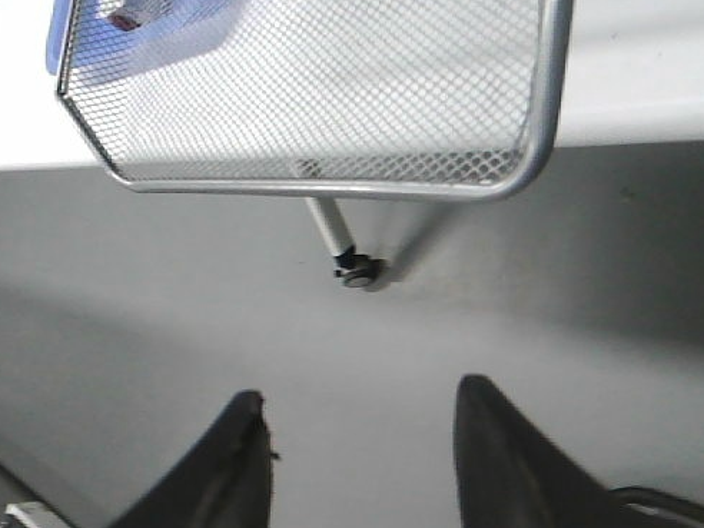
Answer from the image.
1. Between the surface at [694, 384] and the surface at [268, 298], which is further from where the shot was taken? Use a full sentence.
Looking at the surface at [268, 298] and the surface at [694, 384], the one further back is the surface at [268, 298].
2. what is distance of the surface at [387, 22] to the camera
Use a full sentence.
The camera sees the surface at [387, 22] at a depth of 375 mm.
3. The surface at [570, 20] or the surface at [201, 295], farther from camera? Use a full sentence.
From the camera's viewpoint, the farther of the surface at [570, 20] and the surface at [201, 295] is the surface at [201, 295].
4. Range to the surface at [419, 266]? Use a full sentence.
From where the picture was taken, the surface at [419, 266] is about 1042 mm away.
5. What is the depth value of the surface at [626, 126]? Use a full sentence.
From the lens, the surface at [626, 126] is about 273 mm away.
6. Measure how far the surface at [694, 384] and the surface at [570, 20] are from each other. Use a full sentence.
The distance separating the surface at [694, 384] and the surface at [570, 20] is roughly 889 mm.
